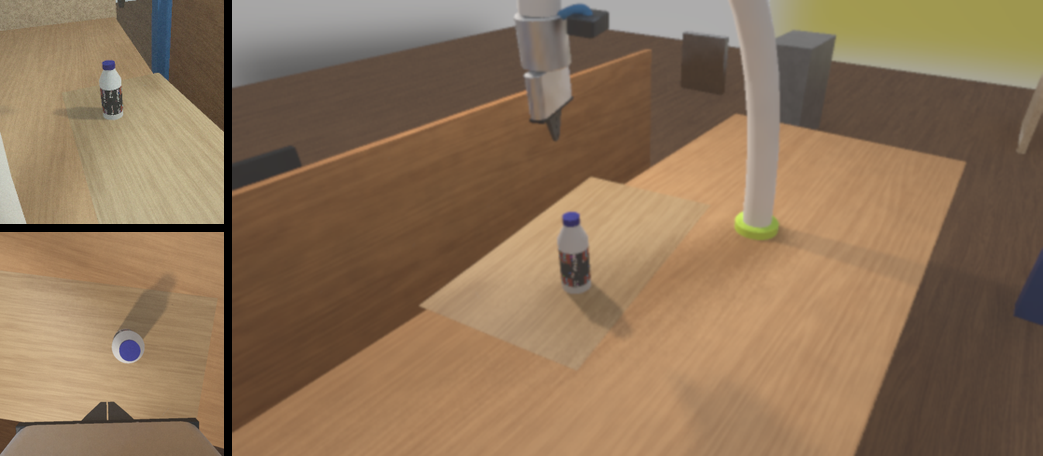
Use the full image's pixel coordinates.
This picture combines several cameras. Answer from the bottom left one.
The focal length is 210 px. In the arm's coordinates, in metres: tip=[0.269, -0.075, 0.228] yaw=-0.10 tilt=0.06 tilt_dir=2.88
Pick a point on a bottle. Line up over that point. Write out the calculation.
Bottle: at (127, 346)
Going straight down, the gripper lands at: (113, 354)
Error right in the picture: about 0.024 m
Error up in the picture: about 0.035 m
Picture right, in the arm's axes = (cos(yaw), sin(yaw)) = (cos(-0.10), sin(-0.10)) = (0.995, -0.100)
Picture up, in the arm's axes = (-sin(yaw), cos(yaw)) = (0.100, 0.995)
Move = error right * picture right + error up * picture up = 0.024 * (0.995, -0.100) + 0.035 * (0.100, 0.995) = (0.027, 0.032) m
Target = tip + move = (0.269, -0.075) + (0.027, 0.032) = (0.296, -0.043) m
Distance to move = sqrt(0.027^2 + 0.032^2) = 0.042 m
Lined up before moving (within 0.02 m)? 0.042 >= 0.02, so no
